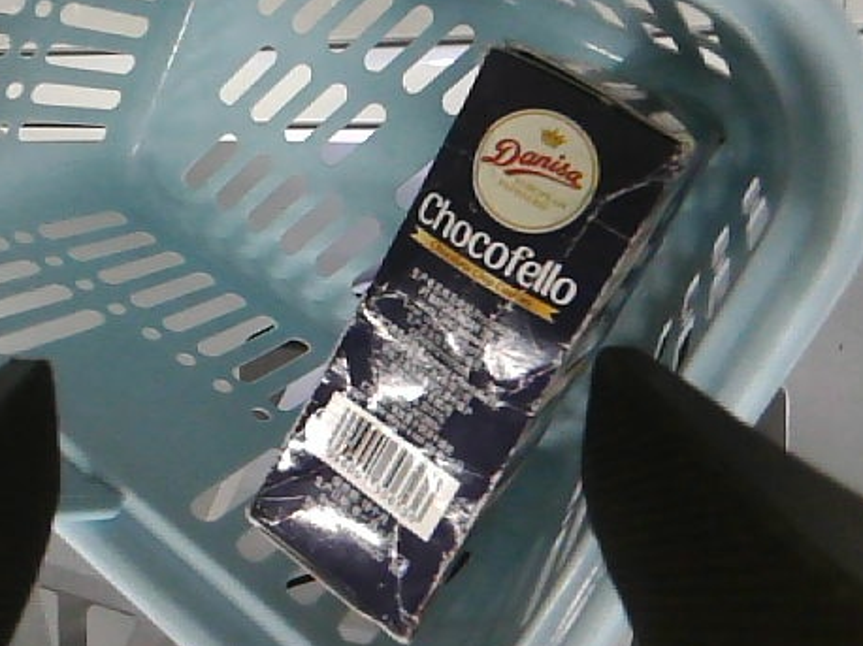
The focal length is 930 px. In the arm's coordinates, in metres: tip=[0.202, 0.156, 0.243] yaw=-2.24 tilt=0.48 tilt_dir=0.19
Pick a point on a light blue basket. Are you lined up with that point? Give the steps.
Light blue basket: pixel (121, 8)
Where the gripper would land: (440, 324)
Offset right in the image ~ -0.166 m
Offset up in the image ~ 0.087 m
Image right, in the arm's axes = (cos(yaw), sin(yaw)) = (cos(-2.24), sin(-2.24)) = (-0.620, -0.784)
Image up, in the arm's axes = (-sin(yaw), cos(yaw)) = (0.784, -0.620)
Move = offset right * image right + offset up * image up = -0.166 * (-0.620, -0.784) + 0.087 * (0.784, -0.620) = (0.171, 0.076) m
Target = tip + move = (0.202, 0.156) + (0.171, 0.076) = (0.373, 0.232) m
Length of the move = sqrt(0.171**2 + 0.076**2) = 0.187 m
Lined up (within 0.02 m)? 0.187 >= 0.02, so no
